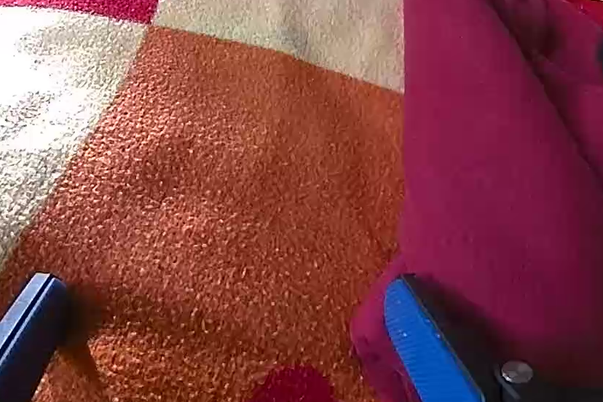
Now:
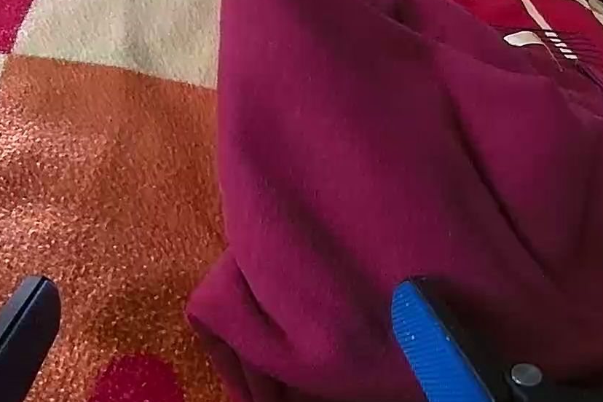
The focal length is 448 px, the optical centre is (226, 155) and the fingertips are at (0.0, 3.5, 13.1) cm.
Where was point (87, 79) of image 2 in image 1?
[241, 59]
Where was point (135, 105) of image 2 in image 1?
[296, 94]
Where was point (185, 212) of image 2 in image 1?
[348, 215]
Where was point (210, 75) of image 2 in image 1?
[374, 69]
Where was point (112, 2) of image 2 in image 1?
out of view
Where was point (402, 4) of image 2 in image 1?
[547, 11]
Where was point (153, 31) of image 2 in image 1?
[311, 15]
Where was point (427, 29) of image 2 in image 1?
[568, 41]
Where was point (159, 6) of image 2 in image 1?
out of view
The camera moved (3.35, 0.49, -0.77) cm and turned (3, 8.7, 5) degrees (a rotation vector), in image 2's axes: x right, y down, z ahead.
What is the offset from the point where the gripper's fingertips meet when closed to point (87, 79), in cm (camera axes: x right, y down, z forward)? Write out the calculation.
Same point in image 1: (241, 59)
Lens distortion: too large to triangulate
Depth by eye ≈ 17.0 cm
Right of the camera ≈ -5.5 cm
Down from the camera ≈ -3.0 cm
Offset = (right, down, depth) - fingertips = (-5.5, -3.0, 17.0) - (0.0, 3.5, 13.1) = (-5.5, -6.5, 3.9) cm
Between the fingers? no
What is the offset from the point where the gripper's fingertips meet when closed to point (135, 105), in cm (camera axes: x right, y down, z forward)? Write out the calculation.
Same point in image 1: (296, 94)
Lens distortion: small
With the camera's turn undone = (296, 94) rotated by (-3, -8.7, -5) degrees = (223, 115)
Disparity in x = 223 - 135 = 88 px
Pixels from centre = 223 - 226 = -3 px
Depth = (focal length · move right - pixels from centre · move ahead) / disparity = (448 · 3.35 - (-3) · (-0.77)) / 88 = (1500.8 - 2.31) / 88 = 1498.49 / 88 = 17.0 cm
Right of the camera = (x - centre x) · depth / focal length = (135 - 226) · 17.0 / 448 = -3.5 cm
Down from the camera = (y - centre y) · depth / focal length = (105 - 155) · 17.0 / 448 = -1.9 cm
Offset = (right, down, depth) - fingertips = (-3.5, -1.9, 17.0) - (0.0, 3.5, 13.1) = (-3.5, -5.4, 3.9) cm
Between the fingers? no
